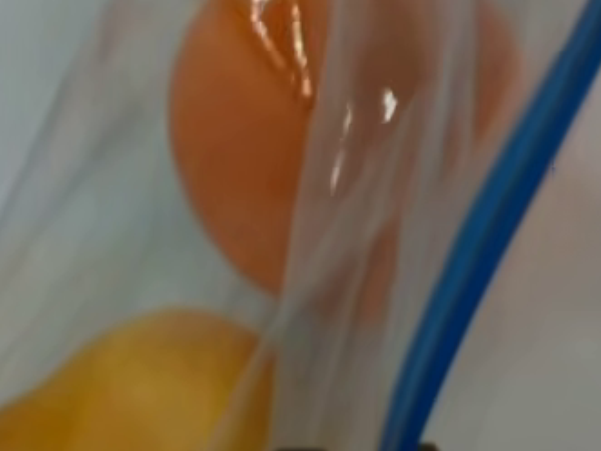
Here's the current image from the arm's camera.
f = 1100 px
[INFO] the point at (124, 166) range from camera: 34 cm.
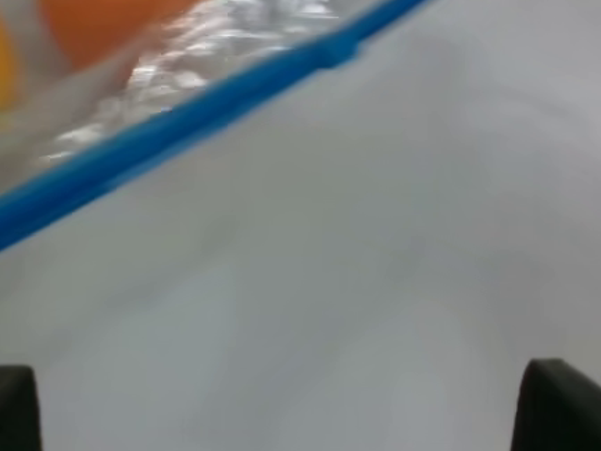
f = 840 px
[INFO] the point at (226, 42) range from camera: 35 cm.
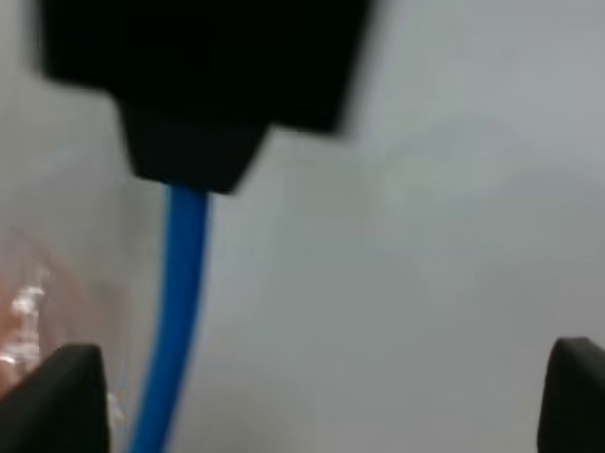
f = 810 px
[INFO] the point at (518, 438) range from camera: 22 cm.
